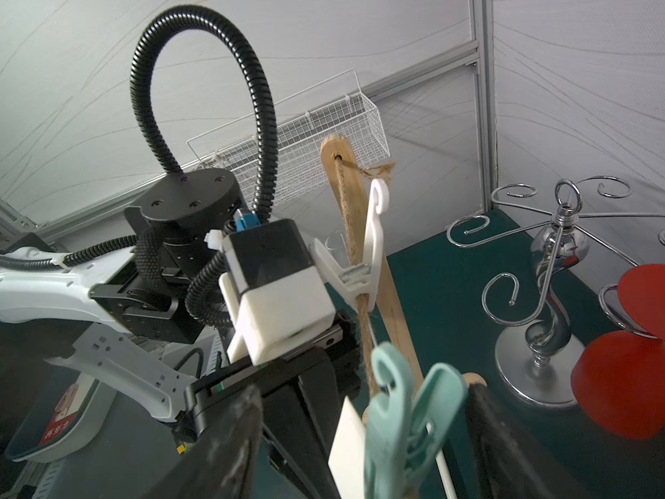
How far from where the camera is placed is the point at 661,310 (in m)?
0.191

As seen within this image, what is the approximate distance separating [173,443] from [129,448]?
0.117m

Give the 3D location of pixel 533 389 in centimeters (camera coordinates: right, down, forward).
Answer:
(32.6, 21.2, 42.5)

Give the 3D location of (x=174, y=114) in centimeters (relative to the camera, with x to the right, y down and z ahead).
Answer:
(-29.7, -24.1, 56.4)

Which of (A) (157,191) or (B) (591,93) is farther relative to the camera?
(B) (591,93)

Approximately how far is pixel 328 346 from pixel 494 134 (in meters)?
0.665

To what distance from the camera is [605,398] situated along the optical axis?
270mm

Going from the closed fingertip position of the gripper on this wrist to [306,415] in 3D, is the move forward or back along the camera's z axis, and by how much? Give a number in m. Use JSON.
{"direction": "forward", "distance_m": 0.060}

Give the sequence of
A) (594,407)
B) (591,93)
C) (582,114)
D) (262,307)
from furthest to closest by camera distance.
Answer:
(582,114) → (591,93) → (594,407) → (262,307)

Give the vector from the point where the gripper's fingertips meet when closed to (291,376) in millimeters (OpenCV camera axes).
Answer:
(-31, 15, 58)

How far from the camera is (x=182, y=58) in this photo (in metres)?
0.518

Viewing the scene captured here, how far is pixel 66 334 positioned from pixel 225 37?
16.67 inches

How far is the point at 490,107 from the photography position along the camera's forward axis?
0.588m

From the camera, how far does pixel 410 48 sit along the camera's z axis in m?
0.537

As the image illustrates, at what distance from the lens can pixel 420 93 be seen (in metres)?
0.582

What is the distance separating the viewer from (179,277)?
0.225 metres

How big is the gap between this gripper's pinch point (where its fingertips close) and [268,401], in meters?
0.072

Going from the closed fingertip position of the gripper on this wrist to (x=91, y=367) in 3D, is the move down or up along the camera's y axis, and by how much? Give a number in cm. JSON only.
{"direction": "down", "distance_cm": 10.0}

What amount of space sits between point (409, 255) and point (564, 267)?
1.580ft

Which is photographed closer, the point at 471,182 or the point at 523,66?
the point at 523,66

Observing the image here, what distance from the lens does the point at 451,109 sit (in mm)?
603

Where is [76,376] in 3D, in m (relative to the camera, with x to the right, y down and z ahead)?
(-0.679, 0.315, 0.834)

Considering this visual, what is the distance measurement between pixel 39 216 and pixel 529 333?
959mm

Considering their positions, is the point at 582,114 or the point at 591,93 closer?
the point at 591,93

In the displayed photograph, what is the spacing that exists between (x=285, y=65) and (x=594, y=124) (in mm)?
527

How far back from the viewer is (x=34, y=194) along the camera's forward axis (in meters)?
0.619

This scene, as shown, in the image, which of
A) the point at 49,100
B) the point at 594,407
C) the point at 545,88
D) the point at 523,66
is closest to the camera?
the point at 594,407
